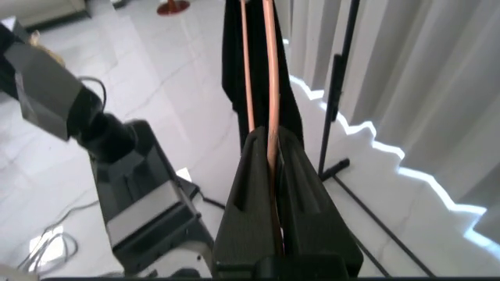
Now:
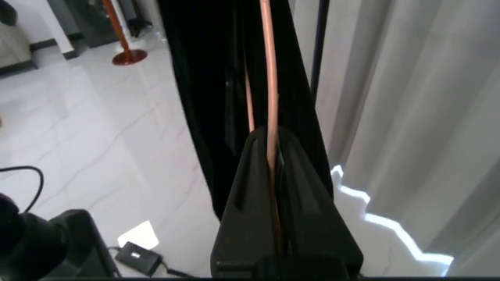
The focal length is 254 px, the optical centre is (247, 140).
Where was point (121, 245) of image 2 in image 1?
hidden
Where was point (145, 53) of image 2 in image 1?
[187, 3]
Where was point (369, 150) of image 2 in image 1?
[405, 107]
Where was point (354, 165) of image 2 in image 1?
[390, 122]
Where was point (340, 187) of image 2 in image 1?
[371, 143]
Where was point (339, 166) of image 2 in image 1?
[370, 123]
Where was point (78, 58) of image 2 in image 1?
[126, 8]
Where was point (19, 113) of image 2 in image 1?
[77, 59]
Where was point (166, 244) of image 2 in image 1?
[202, 178]
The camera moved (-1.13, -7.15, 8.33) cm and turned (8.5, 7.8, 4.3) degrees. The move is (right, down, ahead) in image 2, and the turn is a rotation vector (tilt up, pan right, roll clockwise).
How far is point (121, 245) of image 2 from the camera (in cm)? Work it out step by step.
In image 1: hidden, so can't triangulate
Estimated depth ≈ 125.0 cm
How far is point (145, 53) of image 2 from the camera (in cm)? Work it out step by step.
In image 1: (187, 3)
Lens distortion: small
With the camera's turn undone = (187, 3) rotated by (-8.5, -7.8, -4.3) degrees = (146, 50)
Parallax in y = 50 - 53 = -3 px, too small to triangulate
Estimated depth ≈ 276.8 cm
